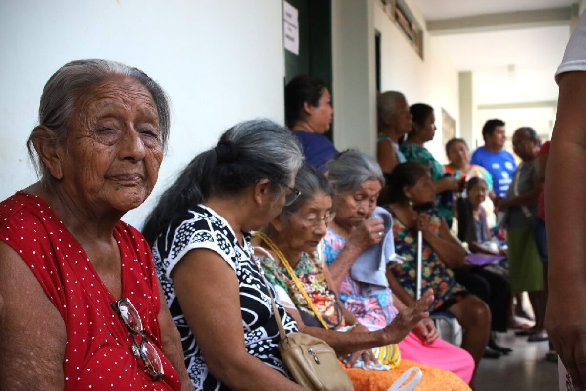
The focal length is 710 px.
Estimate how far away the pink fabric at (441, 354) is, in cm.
350.4
